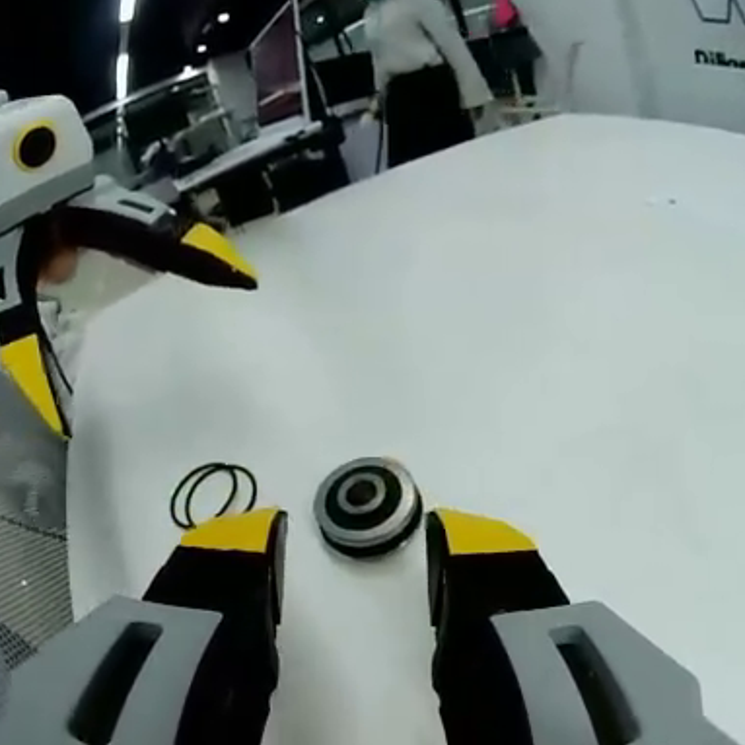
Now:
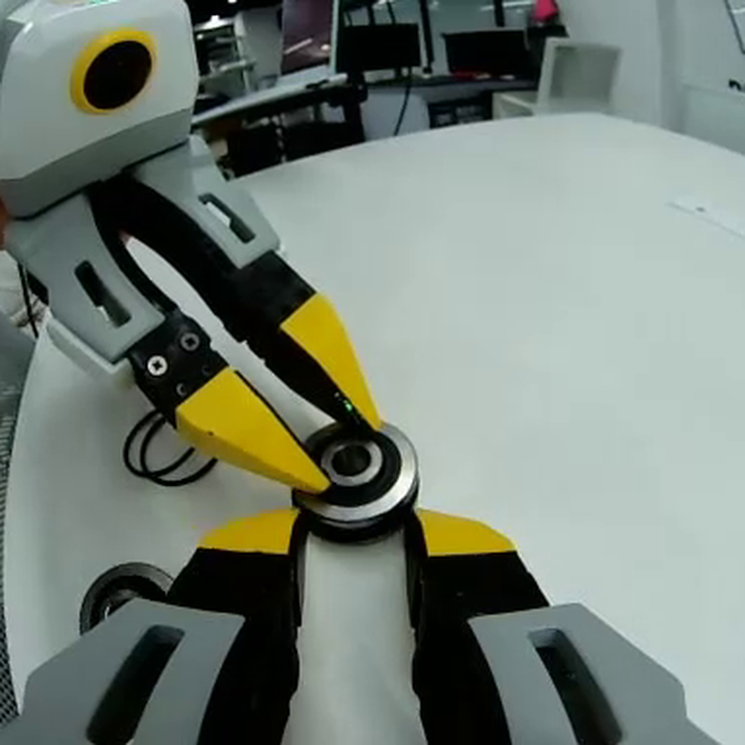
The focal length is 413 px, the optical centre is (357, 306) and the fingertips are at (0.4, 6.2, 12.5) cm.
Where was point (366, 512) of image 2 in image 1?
[375, 533]
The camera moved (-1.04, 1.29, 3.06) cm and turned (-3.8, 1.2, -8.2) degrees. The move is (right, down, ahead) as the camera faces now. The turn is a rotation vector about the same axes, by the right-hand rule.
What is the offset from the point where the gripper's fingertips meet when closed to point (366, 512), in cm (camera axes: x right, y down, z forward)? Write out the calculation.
Match in image 1: (375, 533)
Lens distortion: too large to triangulate
Depth by eye: about 11.3 cm
Right of the camera: about 0.3 cm
Down from the camera: about 6.2 cm
Offset = (right, down, depth) - fingertips = (0.3, 6.2, 11.3) - (0.4, 6.2, 12.5) = (-0.1, 0.0, -1.2) cm
Between the fingers? yes
